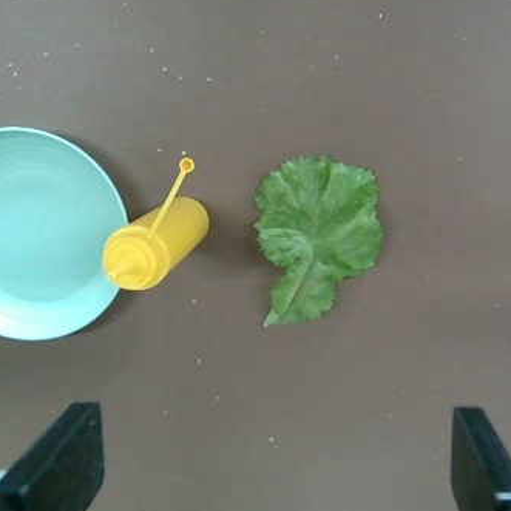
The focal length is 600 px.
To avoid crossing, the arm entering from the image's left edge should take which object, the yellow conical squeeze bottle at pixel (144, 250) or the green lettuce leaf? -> the yellow conical squeeze bottle
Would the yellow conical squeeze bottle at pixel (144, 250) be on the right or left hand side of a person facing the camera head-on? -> right
